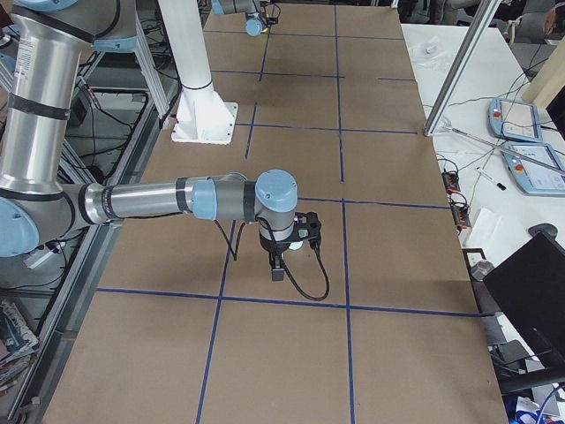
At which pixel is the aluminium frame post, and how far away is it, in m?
(485, 15), 1.016 m
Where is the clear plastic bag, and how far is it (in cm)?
(428, 54), 196.0 cm
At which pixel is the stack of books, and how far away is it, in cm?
(18, 342), 152.2 cm
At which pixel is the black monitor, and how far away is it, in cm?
(531, 285), 82.2 cm
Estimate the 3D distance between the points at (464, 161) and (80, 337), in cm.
164.1
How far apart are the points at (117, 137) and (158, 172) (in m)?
1.412
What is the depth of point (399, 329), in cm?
96.8
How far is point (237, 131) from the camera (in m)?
1.454
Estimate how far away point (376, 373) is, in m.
0.902
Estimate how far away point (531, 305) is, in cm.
84.2
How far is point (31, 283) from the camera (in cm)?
180.2
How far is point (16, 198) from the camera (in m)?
0.560
